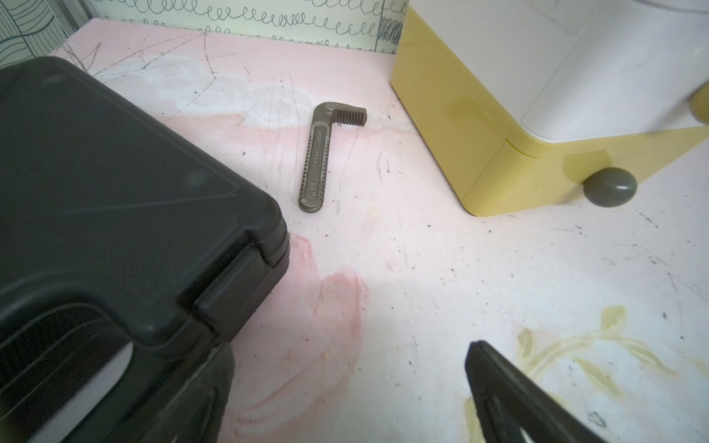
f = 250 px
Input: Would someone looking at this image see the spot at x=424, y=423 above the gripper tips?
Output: no
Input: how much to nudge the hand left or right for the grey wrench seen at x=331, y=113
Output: left: 0.018 metres
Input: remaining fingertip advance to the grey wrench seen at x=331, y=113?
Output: roughly 0.191 metres
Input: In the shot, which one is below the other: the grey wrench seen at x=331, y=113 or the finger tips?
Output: the finger tips
